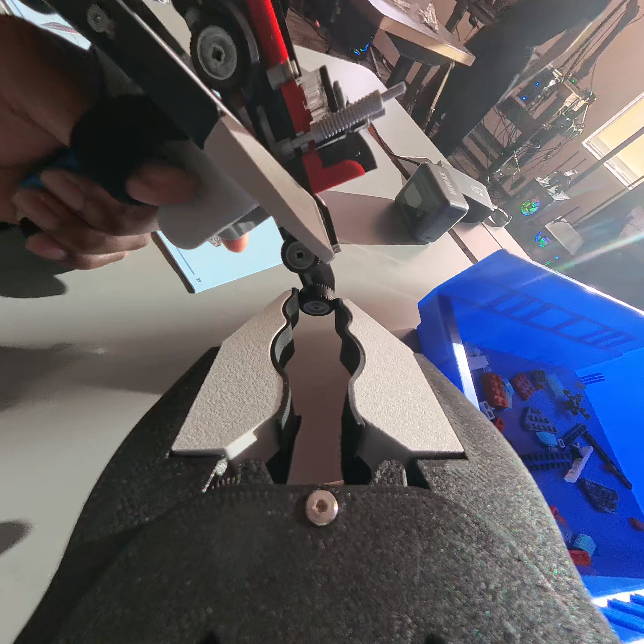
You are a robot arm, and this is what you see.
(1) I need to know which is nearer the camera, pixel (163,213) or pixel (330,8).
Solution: Pixel (163,213).
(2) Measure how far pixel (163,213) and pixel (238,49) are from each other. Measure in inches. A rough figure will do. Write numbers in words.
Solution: Three inches.
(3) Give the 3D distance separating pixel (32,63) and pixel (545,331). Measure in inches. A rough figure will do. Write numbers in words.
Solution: Fifteen inches.
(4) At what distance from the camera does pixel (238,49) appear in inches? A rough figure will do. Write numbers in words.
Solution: Four inches.
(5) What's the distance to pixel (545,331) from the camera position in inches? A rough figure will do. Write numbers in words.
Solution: Eleven inches.
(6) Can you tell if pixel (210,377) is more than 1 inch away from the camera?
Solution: Yes.
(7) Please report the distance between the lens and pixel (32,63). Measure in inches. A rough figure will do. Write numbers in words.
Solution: Three inches.
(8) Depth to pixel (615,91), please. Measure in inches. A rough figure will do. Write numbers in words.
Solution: Ninety-two inches.
